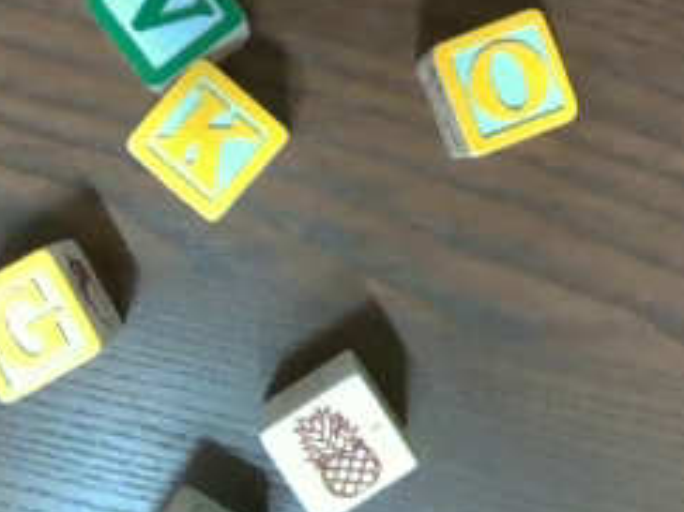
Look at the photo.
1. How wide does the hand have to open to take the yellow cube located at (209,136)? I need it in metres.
Around 0.030 metres
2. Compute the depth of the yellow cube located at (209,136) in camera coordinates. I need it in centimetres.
Around 22.8 centimetres
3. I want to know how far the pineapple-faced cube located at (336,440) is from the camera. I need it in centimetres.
Around 22.8 centimetres
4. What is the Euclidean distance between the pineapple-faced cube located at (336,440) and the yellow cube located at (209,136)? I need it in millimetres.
Around 82 millimetres
